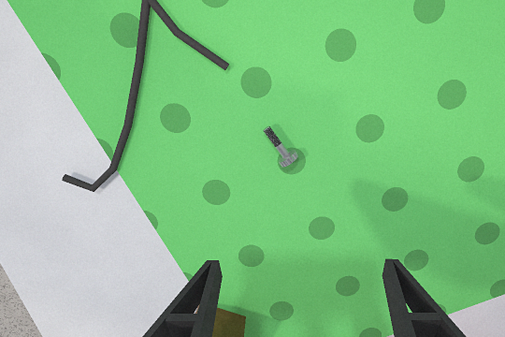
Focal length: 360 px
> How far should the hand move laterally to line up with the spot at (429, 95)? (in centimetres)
Right by 6.0 cm
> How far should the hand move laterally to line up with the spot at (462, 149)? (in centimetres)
Right by 7.9 cm
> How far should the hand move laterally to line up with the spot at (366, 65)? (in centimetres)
Right by 2.9 cm
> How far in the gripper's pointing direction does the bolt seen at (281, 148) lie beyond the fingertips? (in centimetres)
6.9 cm
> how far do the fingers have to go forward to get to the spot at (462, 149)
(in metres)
0.079 m
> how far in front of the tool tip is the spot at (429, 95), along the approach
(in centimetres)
8.5 cm
